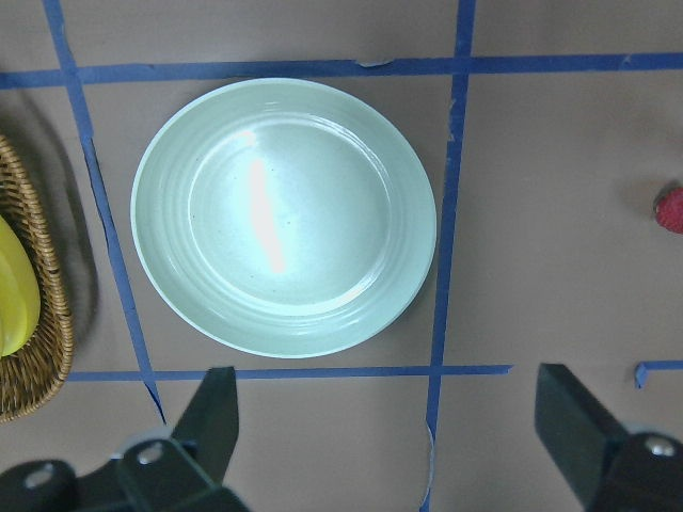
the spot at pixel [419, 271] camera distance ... 33.7 cm
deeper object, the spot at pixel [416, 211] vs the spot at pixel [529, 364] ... the spot at pixel [529, 364]
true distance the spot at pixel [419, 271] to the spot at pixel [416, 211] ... 4.2 cm
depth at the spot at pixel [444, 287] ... 37.0 cm
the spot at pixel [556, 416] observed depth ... 12.9 cm
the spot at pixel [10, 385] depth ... 38.3 cm
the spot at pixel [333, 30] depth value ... 29.0 cm
